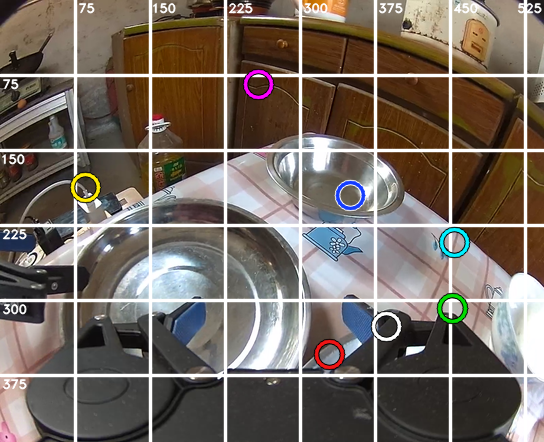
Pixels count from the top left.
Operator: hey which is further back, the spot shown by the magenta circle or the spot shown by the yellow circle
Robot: That would be the spot shown by the yellow circle.
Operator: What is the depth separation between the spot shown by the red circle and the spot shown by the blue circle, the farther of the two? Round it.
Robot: Something like 15 cm.
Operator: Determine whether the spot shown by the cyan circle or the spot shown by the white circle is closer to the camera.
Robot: The spot shown by the white circle sits closer.
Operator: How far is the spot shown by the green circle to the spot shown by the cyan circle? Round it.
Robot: Just about 12 cm.
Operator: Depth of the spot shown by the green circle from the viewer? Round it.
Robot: The spot shown by the green circle sits about 22 cm away.
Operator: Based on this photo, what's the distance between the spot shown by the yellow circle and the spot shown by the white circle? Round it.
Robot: I get 134 cm.
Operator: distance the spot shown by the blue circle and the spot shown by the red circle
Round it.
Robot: It comes to 21 cm.
